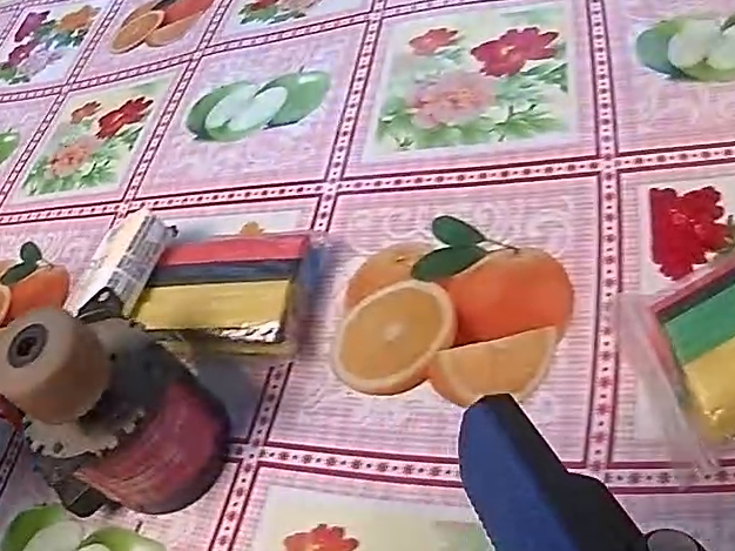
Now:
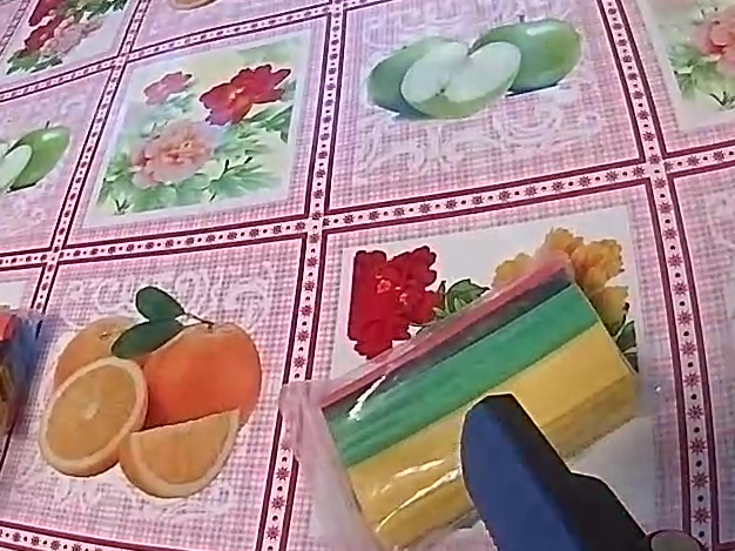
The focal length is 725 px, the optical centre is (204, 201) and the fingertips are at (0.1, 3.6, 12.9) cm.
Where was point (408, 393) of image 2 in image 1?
[716, 306]
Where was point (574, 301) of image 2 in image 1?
out of view
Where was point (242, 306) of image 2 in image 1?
[545, 233]
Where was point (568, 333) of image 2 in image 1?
out of view
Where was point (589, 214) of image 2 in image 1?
out of view
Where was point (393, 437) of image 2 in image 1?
[710, 343]
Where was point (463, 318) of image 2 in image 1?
out of view
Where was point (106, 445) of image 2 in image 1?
[413, 363]
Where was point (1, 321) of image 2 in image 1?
[291, 242]
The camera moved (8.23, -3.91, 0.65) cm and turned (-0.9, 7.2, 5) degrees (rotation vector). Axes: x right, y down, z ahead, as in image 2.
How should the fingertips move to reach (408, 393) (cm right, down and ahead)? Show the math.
Same point in image 1: (716, 306)
Lens distortion: too large to triangulate
Depth by eye ≈ 18.8 cm
Right of the camera ≈ 5.6 cm
Down from the camera ≈ 5.3 cm
Offset = (right, down, depth) - fingertips = (5.6, 5.3, 18.8) - (0.1, 3.6, 12.9) = (5.5, 1.7, 5.9) cm
Is that point where the fingertips would close? no
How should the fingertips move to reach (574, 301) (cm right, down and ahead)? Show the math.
Same point in image 1: out of view, so can't triangulate
Depth by eye ≈ 17.6 cm
Right of the camera ≈ 10.0 cm
Down from the camera ≈ 2.7 cm
Offset = (right, down, depth) - fingertips = (10.0, 2.7, 17.6) - (0.1, 3.6, 12.9) = (9.9, -0.9, 4.7) cm
Is that point where the fingertips would close? no
